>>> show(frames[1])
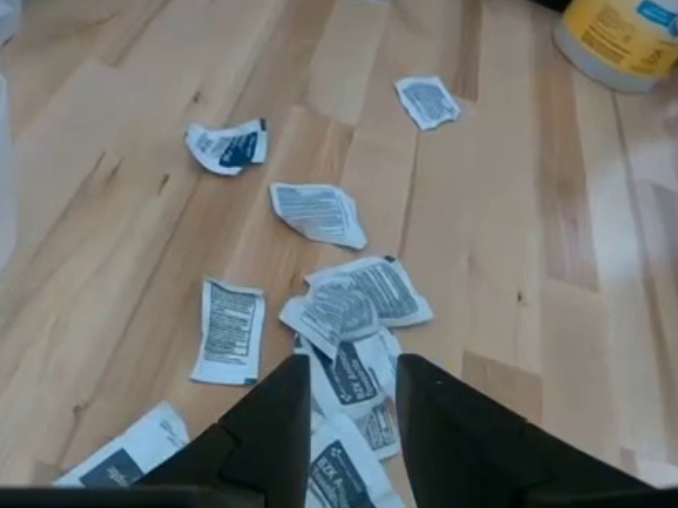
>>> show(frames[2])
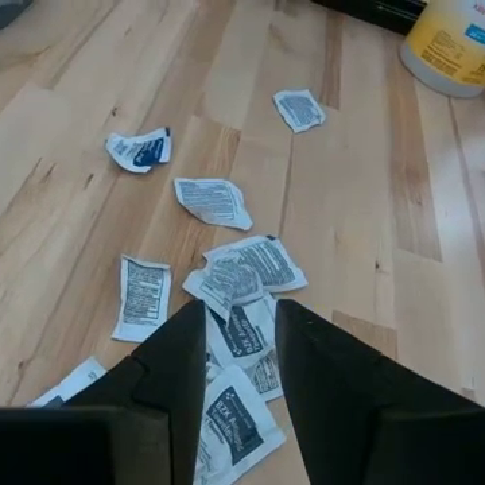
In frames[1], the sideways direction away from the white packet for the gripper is right.
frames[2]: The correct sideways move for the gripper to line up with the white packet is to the left.
